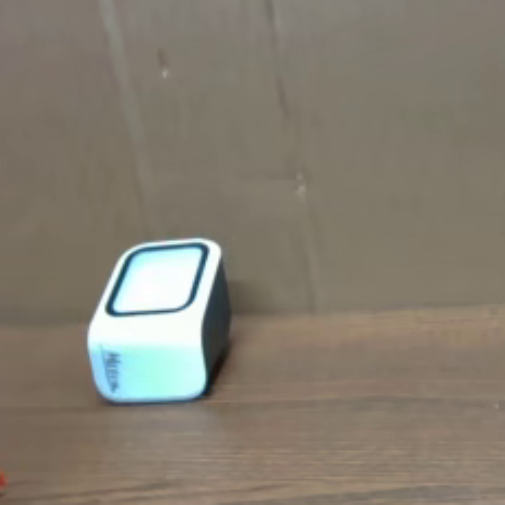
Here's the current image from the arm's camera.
1. At what distance from the camera does the scanner appear (inches)? Roughly is fine.
21
2. I'd like to know the width of the scanner. Report lengths in inches. Roughly is fine.
4
